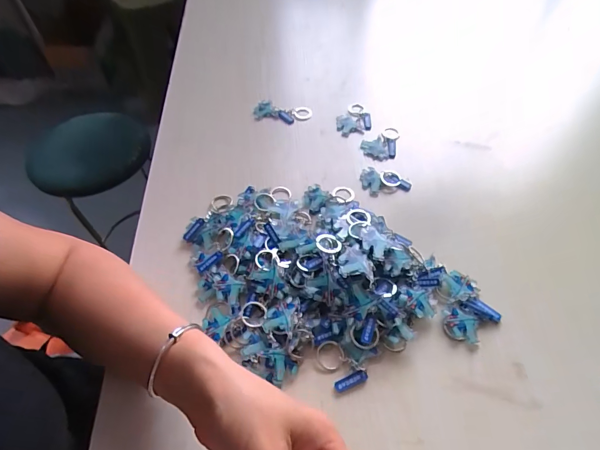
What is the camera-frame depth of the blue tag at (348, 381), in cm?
30.7
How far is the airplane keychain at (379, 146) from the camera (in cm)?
49.9
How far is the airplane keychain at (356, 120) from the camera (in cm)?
52.6
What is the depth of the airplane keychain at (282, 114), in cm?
53.4
